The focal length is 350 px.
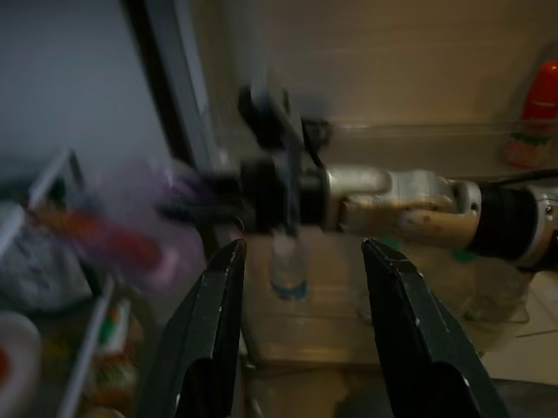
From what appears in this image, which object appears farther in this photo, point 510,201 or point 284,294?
point 284,294

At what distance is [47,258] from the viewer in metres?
0.43

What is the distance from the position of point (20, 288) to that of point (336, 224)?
42.7cm

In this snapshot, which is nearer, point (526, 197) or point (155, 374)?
point (155, 374)

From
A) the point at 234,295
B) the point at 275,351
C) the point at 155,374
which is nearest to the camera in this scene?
the point at 155,374

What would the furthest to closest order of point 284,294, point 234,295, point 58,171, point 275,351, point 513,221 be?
1. point 275,351
2. point 284,294
3. point 58,171
4. point 513,221
5. point 234,295

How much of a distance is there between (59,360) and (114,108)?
32.9cm

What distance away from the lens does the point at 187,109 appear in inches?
17.31

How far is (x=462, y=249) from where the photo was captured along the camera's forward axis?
0.878ft

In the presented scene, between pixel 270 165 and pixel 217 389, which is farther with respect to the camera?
pixel 270 165

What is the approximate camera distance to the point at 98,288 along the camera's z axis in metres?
0.48

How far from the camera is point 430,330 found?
0.07 metres

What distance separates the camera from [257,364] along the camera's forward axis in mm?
869

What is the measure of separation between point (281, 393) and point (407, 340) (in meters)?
0.88

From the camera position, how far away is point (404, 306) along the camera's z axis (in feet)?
0.25

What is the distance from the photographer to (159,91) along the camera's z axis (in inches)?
16.75

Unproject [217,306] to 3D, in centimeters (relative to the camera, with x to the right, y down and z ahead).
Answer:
(-1.3, 2.1, 7.6)

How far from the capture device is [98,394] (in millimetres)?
484

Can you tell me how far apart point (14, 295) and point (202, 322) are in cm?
51.6

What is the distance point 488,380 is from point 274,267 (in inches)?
19.71

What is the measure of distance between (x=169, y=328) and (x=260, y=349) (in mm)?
819

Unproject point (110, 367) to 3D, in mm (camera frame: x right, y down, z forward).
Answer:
(-223, 208, 463)

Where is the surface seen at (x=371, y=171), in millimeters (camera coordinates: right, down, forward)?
(72, -31, 269)
